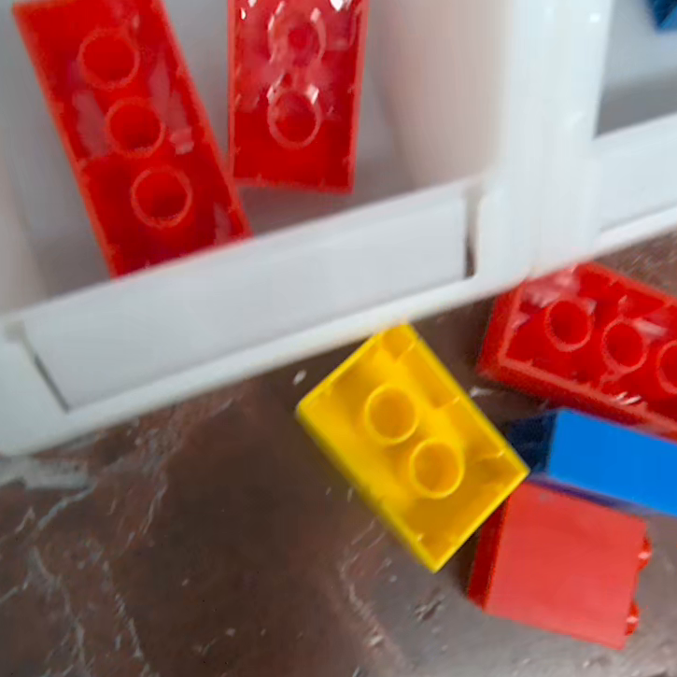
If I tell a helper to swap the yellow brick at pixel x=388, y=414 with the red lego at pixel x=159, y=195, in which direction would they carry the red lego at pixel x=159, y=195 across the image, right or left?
right
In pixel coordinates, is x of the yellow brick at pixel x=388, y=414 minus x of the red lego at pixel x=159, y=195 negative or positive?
positive
